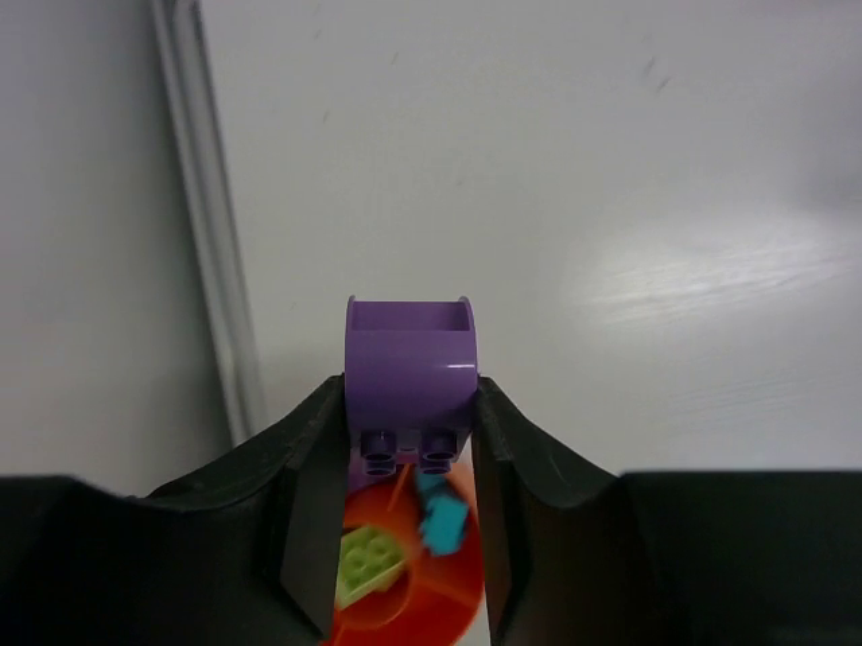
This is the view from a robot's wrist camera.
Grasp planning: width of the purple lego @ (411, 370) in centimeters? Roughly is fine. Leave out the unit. 3
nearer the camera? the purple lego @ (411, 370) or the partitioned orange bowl purple lego
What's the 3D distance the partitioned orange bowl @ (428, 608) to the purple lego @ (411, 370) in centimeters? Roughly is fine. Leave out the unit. 26
